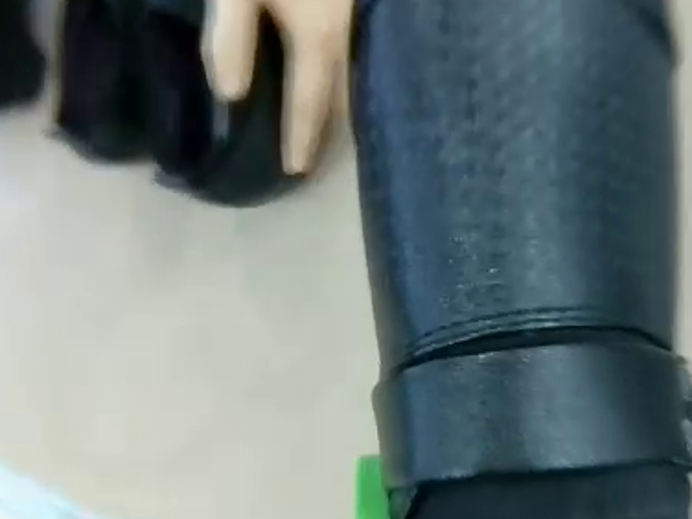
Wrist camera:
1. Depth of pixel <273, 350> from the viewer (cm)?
45.2 cm
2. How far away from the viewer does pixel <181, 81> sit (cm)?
36.4 cm
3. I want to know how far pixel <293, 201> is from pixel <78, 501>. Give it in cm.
36.0 cm
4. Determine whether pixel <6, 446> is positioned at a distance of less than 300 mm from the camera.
No
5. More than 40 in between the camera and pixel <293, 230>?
No
